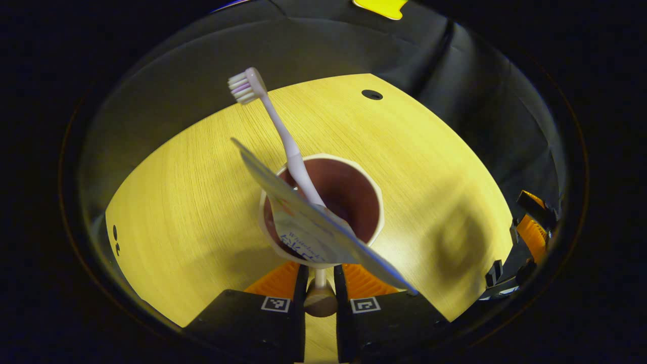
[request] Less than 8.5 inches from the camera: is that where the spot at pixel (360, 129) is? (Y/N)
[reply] N
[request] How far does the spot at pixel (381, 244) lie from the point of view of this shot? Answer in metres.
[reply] 0.189 metres
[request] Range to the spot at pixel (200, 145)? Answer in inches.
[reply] 9.3 inches
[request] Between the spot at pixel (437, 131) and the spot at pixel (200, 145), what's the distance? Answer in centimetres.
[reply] 52.9 centimetres
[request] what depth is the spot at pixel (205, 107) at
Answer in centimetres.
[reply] 23.8 centimetres
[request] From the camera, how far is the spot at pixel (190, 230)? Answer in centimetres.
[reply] 17.2 centimetres
